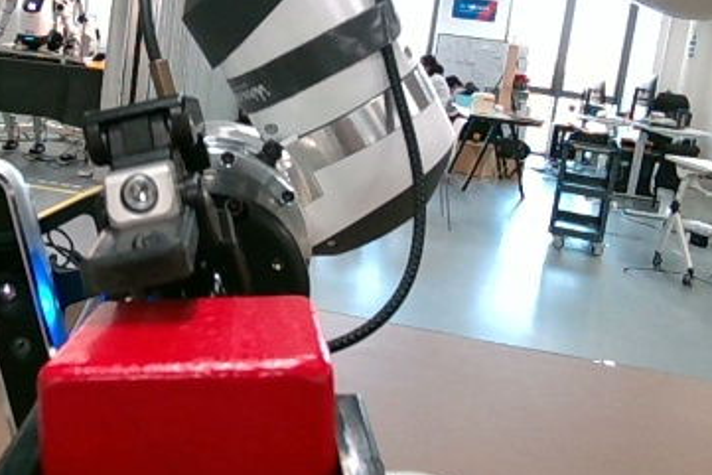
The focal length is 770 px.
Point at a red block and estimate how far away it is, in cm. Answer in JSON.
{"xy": [188, 412], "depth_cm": 12.0}
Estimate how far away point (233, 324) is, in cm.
14.3
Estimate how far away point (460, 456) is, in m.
0.906
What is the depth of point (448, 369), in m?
1.169
